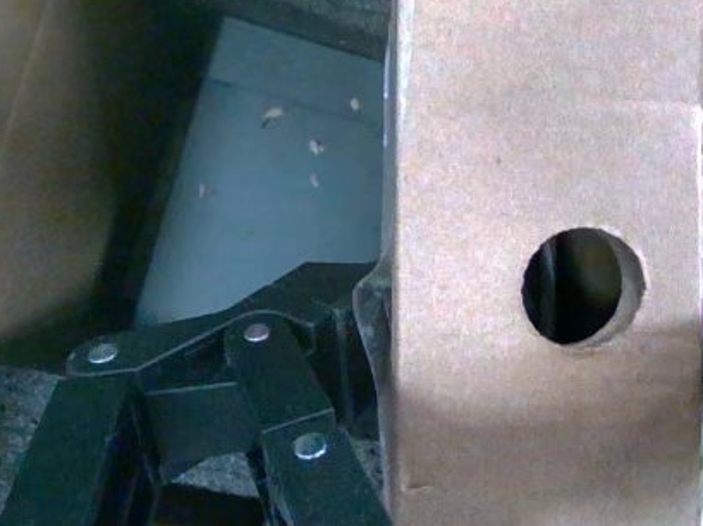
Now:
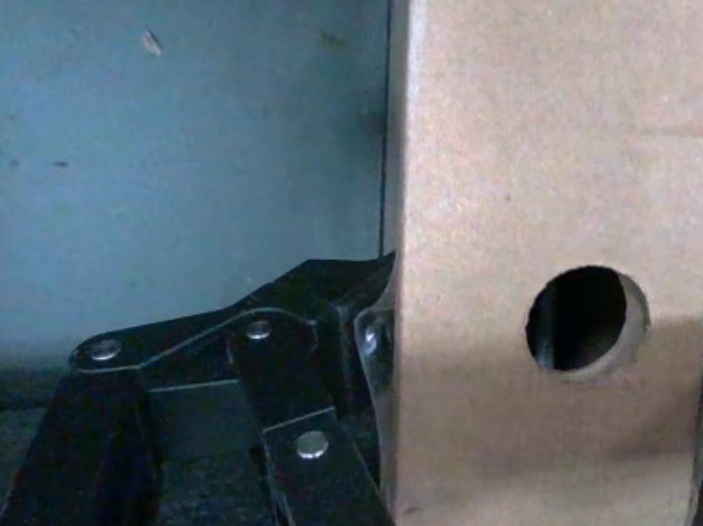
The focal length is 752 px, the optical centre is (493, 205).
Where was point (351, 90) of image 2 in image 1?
hidden
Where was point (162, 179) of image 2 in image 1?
[296, 252]
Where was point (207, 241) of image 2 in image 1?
hidden
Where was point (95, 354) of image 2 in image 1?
on the gripper
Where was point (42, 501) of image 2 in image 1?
on the gripper
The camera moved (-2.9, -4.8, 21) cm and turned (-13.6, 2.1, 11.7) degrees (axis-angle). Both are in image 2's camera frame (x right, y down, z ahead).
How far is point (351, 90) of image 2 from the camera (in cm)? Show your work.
Match in image 1: hidden, so can't triangulate
Depth by eye ~ 27.8 cm
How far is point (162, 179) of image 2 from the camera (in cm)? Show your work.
Match in image 1: (296, 252)
Lens distortion: small
Without the rotation = (296, 252) rotated by (13.6, -2.1, -11.7) degrees = (260, 116)
Parallax in x = 260 - 162 = 98 px
Pixels from centre = 260 - 493 = -233 px
Depth = (focal length * move right - pixels from centre * move ahead) / parallax = (752 * (-2.9) - (-233) * 21) / 98 = (-2180.8 - (-4893)) / 98 = 2712.2 / 98 = 27.7 cm
